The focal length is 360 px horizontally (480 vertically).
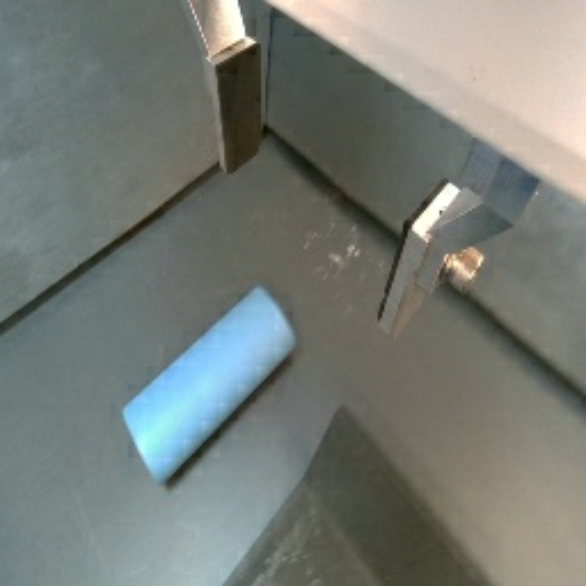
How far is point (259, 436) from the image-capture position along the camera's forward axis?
219mm

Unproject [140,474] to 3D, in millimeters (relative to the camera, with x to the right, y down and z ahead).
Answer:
(-86, 80, 212)

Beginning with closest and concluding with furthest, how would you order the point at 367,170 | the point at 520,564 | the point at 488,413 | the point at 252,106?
the point at 252,106
the point at 520,564
the point at 488,413
the point at 367,170

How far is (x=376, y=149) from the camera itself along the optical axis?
11.24 inches

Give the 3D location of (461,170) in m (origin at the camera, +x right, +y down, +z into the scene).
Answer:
(0.124, -0.066, 0.252)

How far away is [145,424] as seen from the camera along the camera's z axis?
0.196 metres

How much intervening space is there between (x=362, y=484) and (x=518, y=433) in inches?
4.20

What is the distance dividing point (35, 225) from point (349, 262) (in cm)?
23.6

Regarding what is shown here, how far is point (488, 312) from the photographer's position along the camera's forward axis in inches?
9.58

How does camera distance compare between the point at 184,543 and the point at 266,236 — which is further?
the point at 266,236

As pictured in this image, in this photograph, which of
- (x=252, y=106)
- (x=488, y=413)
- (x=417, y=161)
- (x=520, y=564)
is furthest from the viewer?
(x=417, y=161)

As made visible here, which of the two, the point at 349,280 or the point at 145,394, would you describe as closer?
the point at 145,394

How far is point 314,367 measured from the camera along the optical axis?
239 millimetres

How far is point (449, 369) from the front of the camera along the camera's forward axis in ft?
0.768

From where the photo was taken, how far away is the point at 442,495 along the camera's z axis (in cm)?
19.9

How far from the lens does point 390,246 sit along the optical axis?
28.3 cm

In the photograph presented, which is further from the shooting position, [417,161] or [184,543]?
[417,161]

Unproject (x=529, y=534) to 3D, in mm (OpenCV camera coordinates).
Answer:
(130, 95, 189)

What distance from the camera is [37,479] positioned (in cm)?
21.3

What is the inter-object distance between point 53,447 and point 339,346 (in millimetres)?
189

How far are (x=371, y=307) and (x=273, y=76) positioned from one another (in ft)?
0.649

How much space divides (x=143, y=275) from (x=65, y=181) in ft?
0.255

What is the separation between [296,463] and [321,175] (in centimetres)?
19.4
